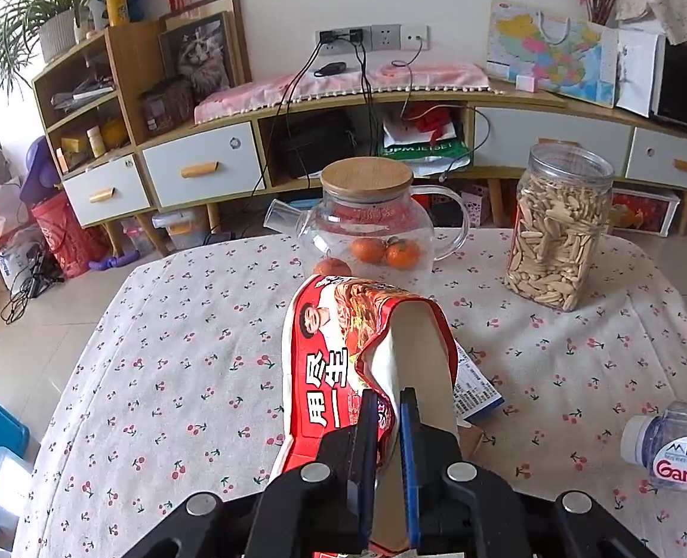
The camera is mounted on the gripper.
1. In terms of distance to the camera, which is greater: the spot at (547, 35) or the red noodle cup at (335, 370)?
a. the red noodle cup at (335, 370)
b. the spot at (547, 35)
b. the spot at (547, 35)
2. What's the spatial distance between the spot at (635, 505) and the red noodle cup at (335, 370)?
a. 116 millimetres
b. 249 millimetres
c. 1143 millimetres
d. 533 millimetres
b. 249 millimetres
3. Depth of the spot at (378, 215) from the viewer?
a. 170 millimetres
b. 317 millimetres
b. 317 millimetres
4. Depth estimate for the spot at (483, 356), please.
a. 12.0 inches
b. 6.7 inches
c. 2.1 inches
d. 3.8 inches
a. 12.0 inches
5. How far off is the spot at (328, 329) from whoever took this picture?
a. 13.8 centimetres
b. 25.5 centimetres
a. 13.8 centimetres
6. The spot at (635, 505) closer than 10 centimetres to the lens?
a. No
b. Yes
a. No
